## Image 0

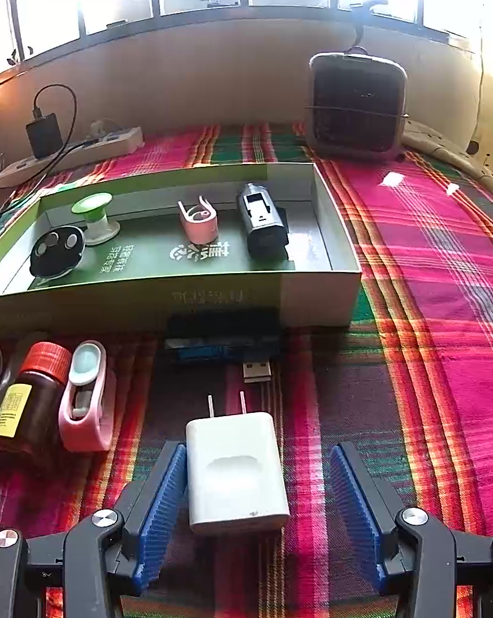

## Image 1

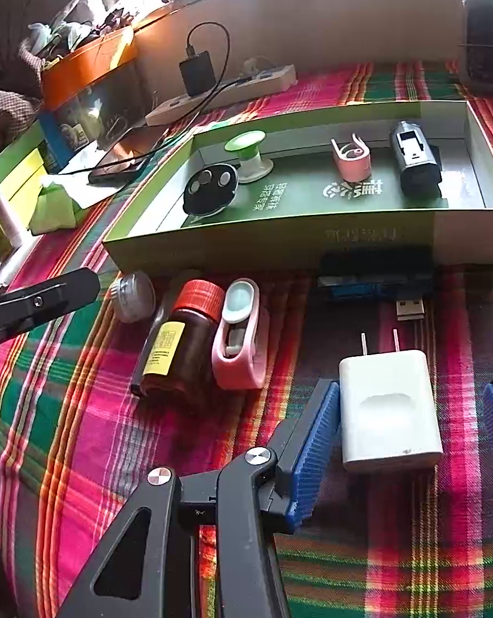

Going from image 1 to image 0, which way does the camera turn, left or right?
right
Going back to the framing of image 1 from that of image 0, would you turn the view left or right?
left
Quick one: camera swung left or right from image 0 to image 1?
left
